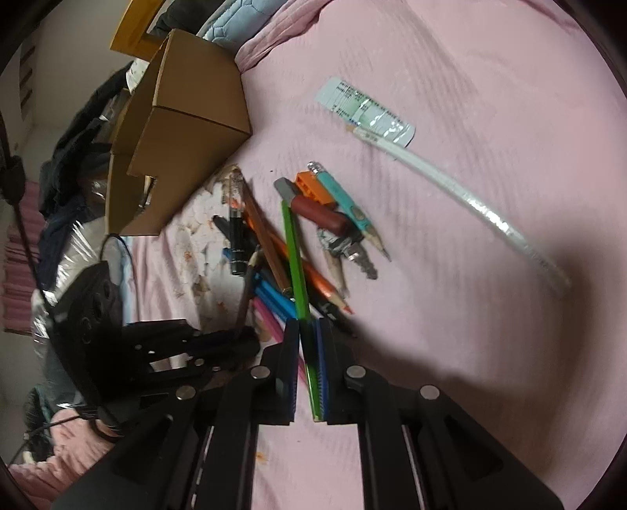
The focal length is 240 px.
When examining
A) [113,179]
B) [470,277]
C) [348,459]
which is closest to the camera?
[470,277]

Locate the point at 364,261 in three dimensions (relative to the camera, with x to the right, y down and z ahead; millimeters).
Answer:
(30, -1, 123)

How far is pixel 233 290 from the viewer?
194 mm

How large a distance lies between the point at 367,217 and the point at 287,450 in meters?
0.170

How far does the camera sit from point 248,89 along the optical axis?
0.221 metres

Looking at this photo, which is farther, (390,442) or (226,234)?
(226,234)

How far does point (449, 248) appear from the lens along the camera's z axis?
0.091 m

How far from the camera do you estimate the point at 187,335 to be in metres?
0.185

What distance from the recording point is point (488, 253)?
0.079m

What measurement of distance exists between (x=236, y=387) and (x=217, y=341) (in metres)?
0.120

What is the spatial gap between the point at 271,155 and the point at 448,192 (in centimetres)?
13.8

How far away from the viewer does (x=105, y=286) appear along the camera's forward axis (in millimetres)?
144

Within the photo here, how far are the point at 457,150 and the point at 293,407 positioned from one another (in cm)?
12.8

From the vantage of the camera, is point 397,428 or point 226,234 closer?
point 397,428

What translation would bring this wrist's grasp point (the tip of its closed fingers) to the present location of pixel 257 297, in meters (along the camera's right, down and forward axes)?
(-0.037, -0.012, 0.041)

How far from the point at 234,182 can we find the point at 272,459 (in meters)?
0.244

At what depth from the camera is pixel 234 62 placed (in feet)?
0.735

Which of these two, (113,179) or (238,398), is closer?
(238,398)

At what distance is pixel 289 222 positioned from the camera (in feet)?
0.494

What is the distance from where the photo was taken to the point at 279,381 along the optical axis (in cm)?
7.6

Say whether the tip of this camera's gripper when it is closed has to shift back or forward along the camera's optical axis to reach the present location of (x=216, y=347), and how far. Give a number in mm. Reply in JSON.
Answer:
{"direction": "forward", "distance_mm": 40}

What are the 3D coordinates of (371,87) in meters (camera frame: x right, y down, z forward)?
(0.040, -0.110, 0.118)

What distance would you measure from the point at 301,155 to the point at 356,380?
0.475 ft

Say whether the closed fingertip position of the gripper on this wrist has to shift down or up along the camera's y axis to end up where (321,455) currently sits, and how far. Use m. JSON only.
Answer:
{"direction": "down", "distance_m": 0.090}

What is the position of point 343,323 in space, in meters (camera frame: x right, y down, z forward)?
(0.020, 0.033, 0.128)

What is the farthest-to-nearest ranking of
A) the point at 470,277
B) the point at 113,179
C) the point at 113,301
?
1. the point at 113,179
2. the point at 113,301
3. the point at 470,277

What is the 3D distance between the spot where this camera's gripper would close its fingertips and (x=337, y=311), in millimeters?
19
